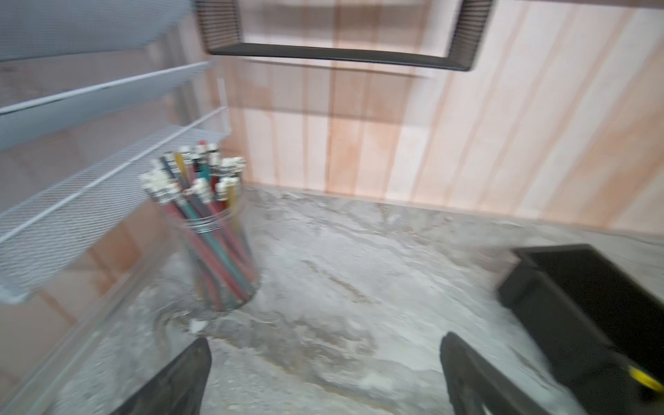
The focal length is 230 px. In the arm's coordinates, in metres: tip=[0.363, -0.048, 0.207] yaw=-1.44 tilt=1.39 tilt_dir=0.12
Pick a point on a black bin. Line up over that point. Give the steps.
Black bin: pixel (586, 290)
Spot straight below the gripper: below the image
Offset right in the image ≈ 0.367 m
Offset up in the image ≈ 0.148 m
Image right, in the arm's axes = (cos(yaw), sin(yaw)) = (cos(-1.44), sin(-1.44)) = (0.130, -0.991)
Image up, in the arm's axes = (-sin(yaw), cos(yaw)) = (0.991, 0.130)
Move = offset right · image right + offset up · image up = 0.367 · (0.130, -0.991) + 0.148 · (0.991, 0.130) = (0.194, -0.344) m
Goal = tip + move = (0.363, -0.048) + (0.194, -0.344) = (0.557, -0.392) m
Distance to move = √(0.194² + (-0.344)²) = 0.395 m
Lined up already (within 0.02 m)? 0.395 ≥ 0.02, so no
